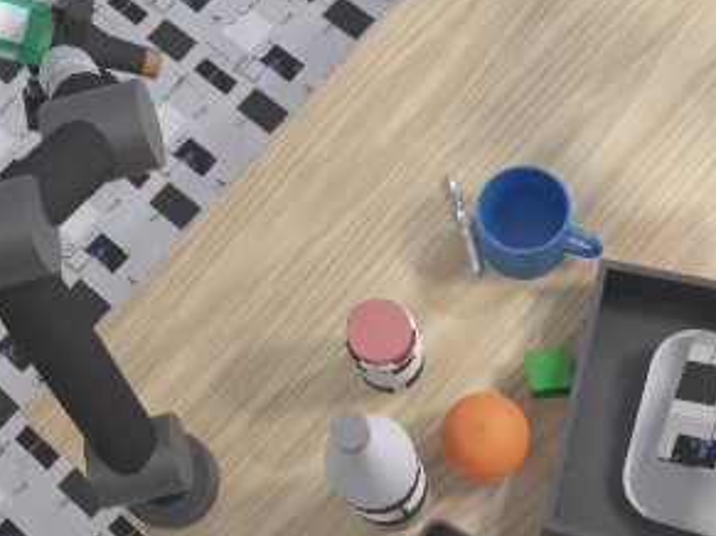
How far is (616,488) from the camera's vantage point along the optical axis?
125.1cm

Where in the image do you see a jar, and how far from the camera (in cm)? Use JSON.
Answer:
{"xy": [385, 345], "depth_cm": 120.1}

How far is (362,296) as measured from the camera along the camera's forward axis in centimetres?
134.9

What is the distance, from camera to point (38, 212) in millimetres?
934

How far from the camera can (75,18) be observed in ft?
3.789

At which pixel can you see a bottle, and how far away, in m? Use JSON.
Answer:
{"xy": [377, 470], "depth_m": 1.063}

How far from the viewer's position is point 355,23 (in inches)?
96.95

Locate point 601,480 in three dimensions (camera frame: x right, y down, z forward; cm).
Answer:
(23.0, 20.2, 125.5)

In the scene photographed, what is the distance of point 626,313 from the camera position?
1.303 metres

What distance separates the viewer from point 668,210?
1335 millimetres

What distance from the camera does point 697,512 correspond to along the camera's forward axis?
1.223 metres
